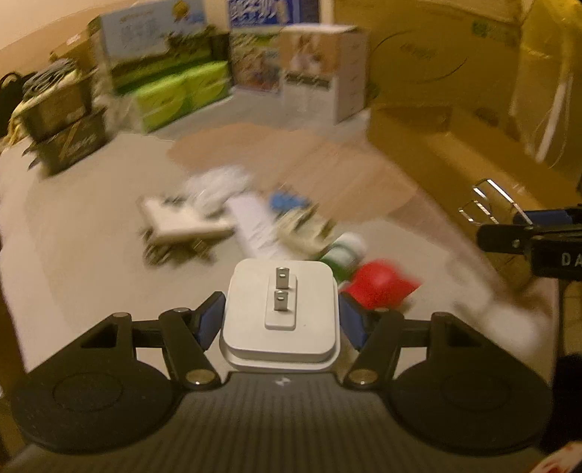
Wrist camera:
> Is pixel (107, 308) at a shallower depth than pixel (84, 99)?
yes
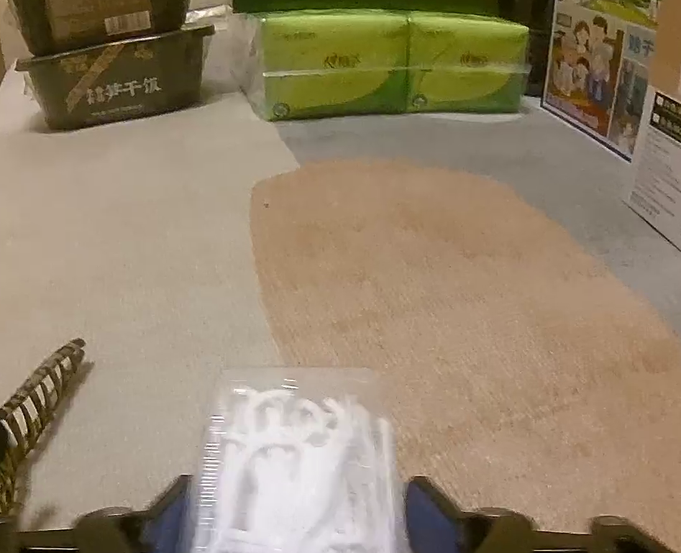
> Is pixel (400, 157) at a shallower depth than pixel (243, 546)?
no
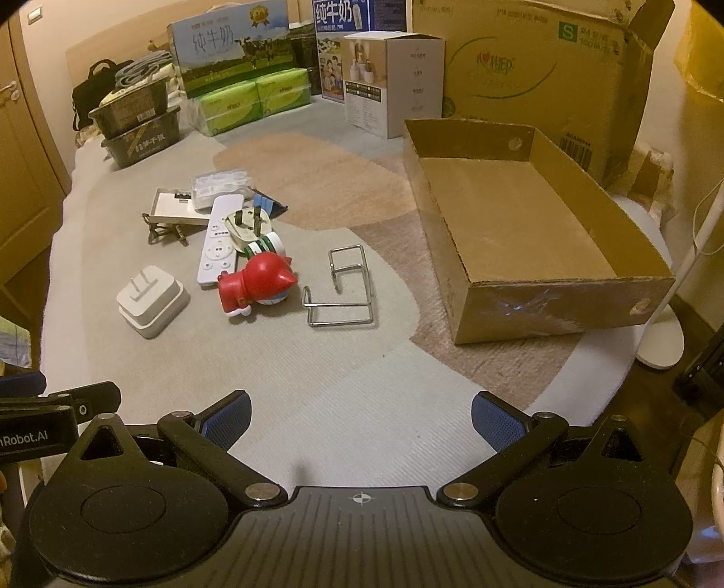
> Is pixel (267, 144) at a shallower depth than pixel (569, 136)?
no
